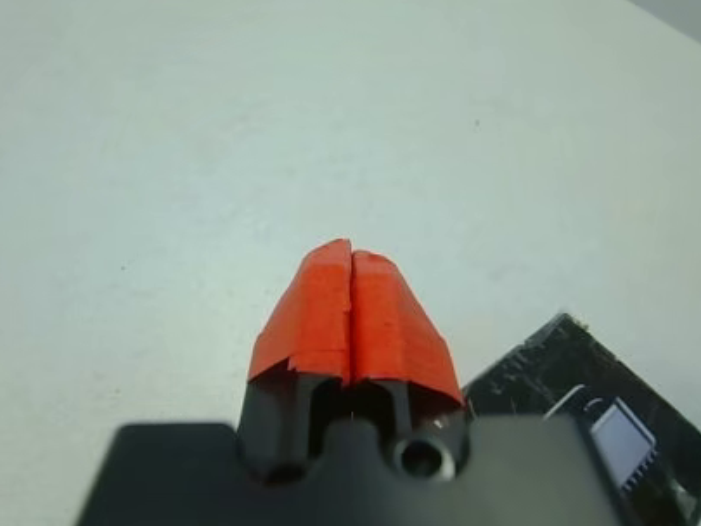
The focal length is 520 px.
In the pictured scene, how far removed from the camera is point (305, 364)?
7.5 cm

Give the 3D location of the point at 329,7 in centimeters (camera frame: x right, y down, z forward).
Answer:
(-1.4, -17.7, 38.0)

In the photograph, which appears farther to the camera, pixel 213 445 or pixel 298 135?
pixel 298 135

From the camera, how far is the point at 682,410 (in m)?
0.197

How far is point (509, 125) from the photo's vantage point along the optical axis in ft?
1.110

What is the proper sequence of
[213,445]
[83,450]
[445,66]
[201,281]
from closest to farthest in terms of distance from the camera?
[213,445]
[83,450]
[201,281]
[445,66]

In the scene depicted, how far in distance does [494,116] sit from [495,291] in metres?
0.168

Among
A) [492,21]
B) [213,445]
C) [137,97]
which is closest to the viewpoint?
[213,445]

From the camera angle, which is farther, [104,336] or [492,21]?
[492,21]

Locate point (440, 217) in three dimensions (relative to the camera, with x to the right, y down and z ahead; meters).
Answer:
(0.041, -0.021, 0.238)

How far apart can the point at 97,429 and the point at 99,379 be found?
0.046 feet

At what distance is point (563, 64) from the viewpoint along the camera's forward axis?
0.478 meters

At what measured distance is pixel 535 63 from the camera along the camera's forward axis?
449 mm

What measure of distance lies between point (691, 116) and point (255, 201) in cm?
48.0

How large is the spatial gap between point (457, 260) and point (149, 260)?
0.397 feet

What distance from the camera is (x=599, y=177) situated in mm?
329

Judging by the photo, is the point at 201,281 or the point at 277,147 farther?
the point at 277,147

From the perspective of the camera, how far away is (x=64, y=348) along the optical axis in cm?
13.3

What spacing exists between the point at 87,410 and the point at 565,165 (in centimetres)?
29.6

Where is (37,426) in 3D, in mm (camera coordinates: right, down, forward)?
(-72, 38, 117)

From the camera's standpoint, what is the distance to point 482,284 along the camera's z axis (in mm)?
212

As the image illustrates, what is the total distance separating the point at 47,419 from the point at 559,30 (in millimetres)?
600

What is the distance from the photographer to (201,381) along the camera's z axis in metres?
0.139
